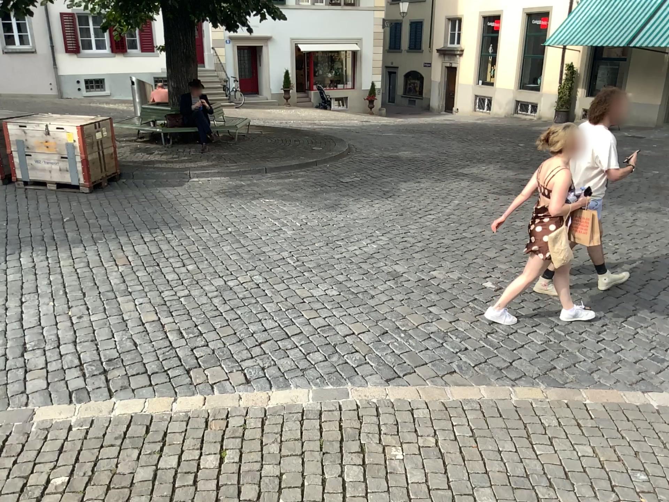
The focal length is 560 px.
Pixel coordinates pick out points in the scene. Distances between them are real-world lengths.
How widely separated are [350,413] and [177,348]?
1.46m

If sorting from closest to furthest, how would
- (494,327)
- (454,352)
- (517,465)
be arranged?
(517,465) → (454,352) → (494,327)

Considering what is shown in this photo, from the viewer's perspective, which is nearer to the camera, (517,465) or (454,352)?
(517,465)

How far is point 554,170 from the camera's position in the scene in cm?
416

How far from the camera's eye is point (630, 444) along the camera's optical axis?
3.22 m

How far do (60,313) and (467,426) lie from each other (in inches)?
132

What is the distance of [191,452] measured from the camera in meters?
3.10

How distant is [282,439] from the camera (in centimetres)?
322

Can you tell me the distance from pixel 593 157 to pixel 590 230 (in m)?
0.72

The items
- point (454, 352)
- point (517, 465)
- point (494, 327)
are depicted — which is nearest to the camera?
point (517, 465)

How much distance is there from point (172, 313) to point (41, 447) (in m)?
1.64

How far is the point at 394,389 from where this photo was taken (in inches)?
148

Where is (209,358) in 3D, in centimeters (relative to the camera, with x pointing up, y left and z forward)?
(-78, 87, 404)

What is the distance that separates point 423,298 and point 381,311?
0.47m

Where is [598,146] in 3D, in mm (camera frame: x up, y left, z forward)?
(866, -2226, 4586)

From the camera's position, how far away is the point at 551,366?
4.05 meters

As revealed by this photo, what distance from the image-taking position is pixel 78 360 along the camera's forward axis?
3.95 meters

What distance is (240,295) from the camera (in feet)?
16.2

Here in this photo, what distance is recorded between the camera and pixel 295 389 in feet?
12.2

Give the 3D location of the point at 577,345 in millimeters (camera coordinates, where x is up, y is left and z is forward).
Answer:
(-724, -1919, 4285)

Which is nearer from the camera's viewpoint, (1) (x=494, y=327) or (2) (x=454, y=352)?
(2) (x=454, y=352)

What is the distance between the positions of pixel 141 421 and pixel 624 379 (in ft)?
10.7
